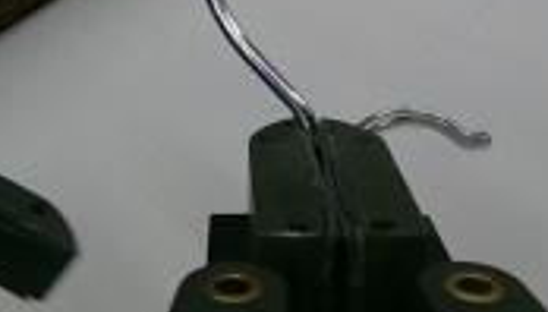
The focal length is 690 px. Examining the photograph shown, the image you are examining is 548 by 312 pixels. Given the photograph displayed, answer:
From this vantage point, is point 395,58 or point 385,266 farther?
point 395,58

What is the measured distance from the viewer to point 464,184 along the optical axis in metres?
0.244

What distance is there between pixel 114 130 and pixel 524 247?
16.7 centimetres

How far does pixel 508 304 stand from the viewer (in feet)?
0.233

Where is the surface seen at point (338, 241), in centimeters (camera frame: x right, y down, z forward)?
(0.8, 1.0, 8.2)

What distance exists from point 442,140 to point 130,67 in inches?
5.70

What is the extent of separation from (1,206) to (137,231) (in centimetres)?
12.0

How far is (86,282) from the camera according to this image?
0.792 feet

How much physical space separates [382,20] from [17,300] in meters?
0.192

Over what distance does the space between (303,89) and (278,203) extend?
0.673 ft

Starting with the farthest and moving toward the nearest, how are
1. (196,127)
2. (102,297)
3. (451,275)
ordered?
(196,127), (102,297), (451,275)

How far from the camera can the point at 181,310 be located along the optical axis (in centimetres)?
6.8

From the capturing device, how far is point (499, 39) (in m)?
0.289

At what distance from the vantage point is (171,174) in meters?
0.268

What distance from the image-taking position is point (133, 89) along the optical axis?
30.4 centimetres

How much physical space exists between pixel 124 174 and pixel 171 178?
0.066 ft

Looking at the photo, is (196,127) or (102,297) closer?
(102,297)

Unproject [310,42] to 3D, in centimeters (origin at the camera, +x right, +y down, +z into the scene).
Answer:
(1.6, -5.1, 30.7)

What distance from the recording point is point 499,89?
10.66 inches

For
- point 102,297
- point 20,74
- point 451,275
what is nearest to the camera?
point 451,275

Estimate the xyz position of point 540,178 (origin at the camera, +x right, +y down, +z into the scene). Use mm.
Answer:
(92, 8, 241)

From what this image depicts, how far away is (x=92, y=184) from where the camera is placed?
0.890 ft

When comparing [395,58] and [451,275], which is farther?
[395,58]
